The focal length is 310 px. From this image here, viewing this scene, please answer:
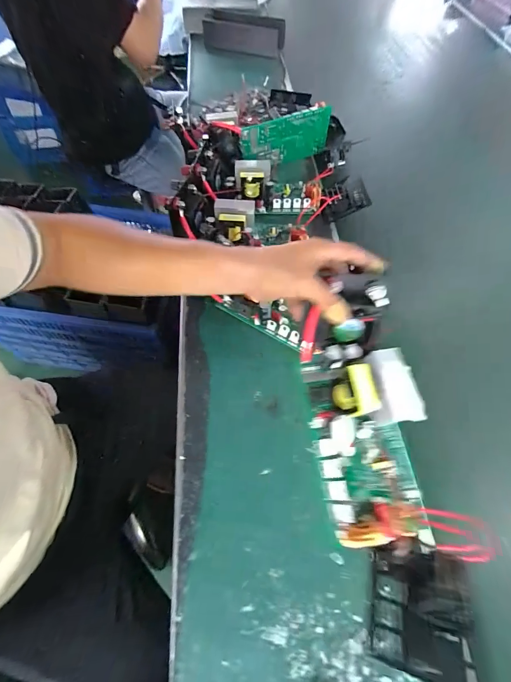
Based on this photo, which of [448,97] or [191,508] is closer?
[191,508]

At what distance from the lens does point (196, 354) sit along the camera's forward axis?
0.46 meters

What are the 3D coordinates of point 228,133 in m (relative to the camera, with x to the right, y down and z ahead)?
(-0.054, -0.411, 0.619)

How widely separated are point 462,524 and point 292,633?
0.20 meters

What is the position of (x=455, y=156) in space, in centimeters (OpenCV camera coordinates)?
(79.1, -72.8, 123.0)

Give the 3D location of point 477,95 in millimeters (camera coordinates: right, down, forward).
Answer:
(834, -923, 1170)

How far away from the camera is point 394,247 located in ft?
4.33

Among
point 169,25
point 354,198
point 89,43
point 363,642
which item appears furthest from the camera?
point 169,25

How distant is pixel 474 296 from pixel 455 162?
59.7 centimetres

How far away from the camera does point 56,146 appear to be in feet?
6.36

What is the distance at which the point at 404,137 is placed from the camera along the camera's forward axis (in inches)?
53.25

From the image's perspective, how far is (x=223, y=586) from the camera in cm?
32.5

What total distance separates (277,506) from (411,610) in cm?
15.5

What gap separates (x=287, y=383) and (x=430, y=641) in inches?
10.76

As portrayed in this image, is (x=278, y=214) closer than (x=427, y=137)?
Yes

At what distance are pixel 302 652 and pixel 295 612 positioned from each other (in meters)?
0.03

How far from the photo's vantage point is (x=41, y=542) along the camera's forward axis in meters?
0.41

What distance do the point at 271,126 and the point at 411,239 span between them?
0.92 m

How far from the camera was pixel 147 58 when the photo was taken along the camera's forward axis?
1.00 meters

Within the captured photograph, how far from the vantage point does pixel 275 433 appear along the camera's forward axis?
1.357ft

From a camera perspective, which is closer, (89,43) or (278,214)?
(278,214)

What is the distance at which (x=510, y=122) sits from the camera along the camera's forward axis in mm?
1090

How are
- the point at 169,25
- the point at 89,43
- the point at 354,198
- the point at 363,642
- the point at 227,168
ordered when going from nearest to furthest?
the point at 363,642 < the point at 354,198 < the point at 227,168 < the point at 89,43 < the point at 169,25
